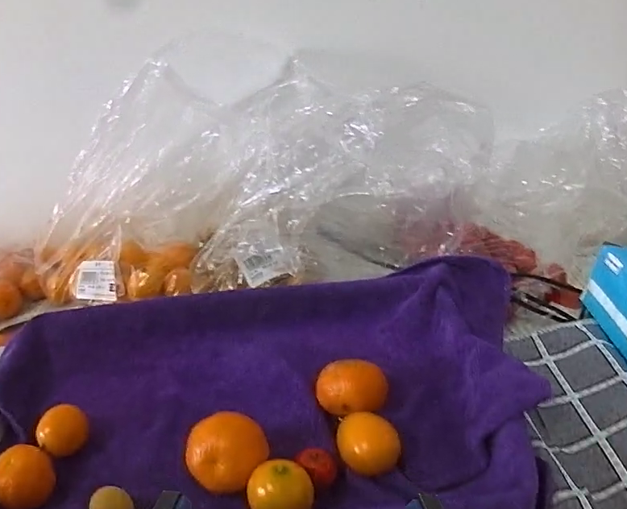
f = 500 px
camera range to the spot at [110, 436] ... 279 millimetres
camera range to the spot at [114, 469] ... 253 millimetres
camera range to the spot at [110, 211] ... 437 millimetres
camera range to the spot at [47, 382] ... 326 millimetres
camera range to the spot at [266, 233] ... 394 millimetres
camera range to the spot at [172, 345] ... 358 millimetres
